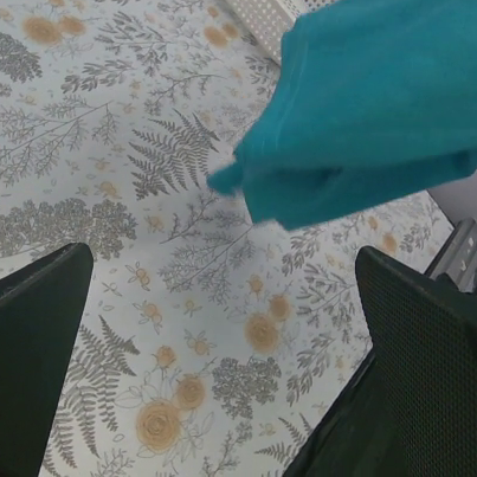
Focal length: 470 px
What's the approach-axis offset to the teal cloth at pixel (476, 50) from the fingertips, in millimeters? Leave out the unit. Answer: 131
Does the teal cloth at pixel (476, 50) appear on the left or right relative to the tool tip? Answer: right
